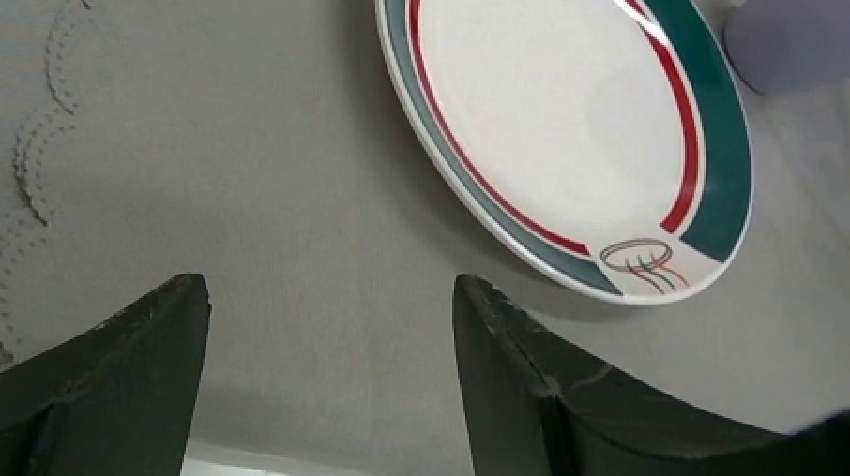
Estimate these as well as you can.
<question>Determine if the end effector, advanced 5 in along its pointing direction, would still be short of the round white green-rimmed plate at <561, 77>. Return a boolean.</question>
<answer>True</answer>
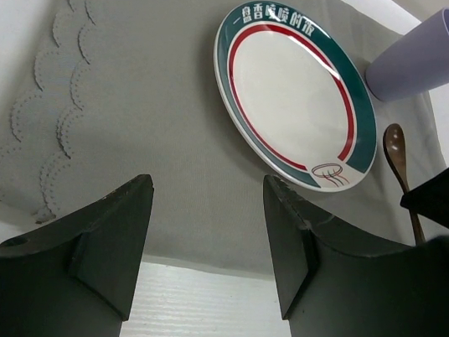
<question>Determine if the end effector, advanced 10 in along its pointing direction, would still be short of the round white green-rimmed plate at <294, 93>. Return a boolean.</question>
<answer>False</answer>
